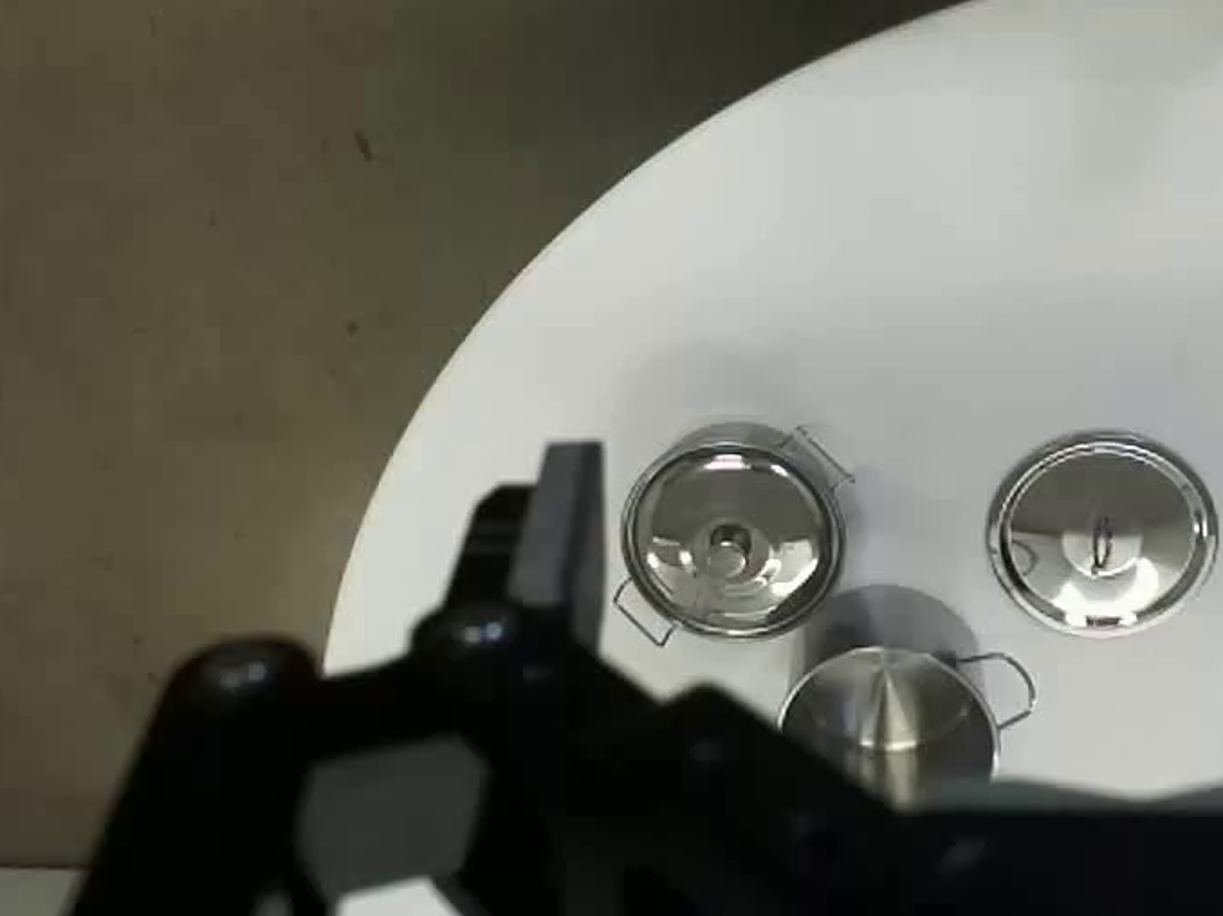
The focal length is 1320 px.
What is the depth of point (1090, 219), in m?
0.566
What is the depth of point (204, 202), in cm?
147.5
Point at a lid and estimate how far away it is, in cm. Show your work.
Pixel: (1099, 509)
Endpoints: (1011, 593), (1191, 473)
Span in pixels = sqrt((1191 - 1011)^2 + (593 - 473)^2) = 216 px
Physical span: about 9.8 cm
Distance = focal length * physical span / span in pixels = 1320 * 9.8 / 216 = 59.9 cm
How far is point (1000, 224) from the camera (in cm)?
57.3
